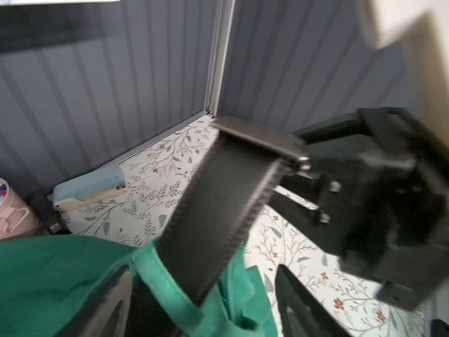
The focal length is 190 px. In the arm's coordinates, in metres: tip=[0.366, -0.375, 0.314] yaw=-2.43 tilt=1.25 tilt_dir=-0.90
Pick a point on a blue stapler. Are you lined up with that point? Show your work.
Blue stapler: at (99, 185)
Spot straight below the gripper: (201, 275)
Gap right in the picture ≈ -0.200 m
Gap up in the picture ≈ 0.238 m
Picture right, in the arm's axes = (cos(yaw), sin(yaw)) = (cos(-2.43), sin(-2.43)) = (-0.757, -0.653)
Picture up, in the arm's axes = (-sin(yaw), cos(yaw)) = (0.653, -0.757)
Move = gap right × picture right + gap up × picture up = -0.200 × (-0.757, -0.653) + 0.238 × (0.653, -0.757) = (0.307, -0.050) m
Goal = tip + move = (0.366, -0.375) + (0.307, -0.050) = (0.673, -0.425) m
Length of the move = √(0.307² + (-0.050)²) = 0.311 m
Lined up (within 0.02 m)? 0.311 ≥ 0.02, so no
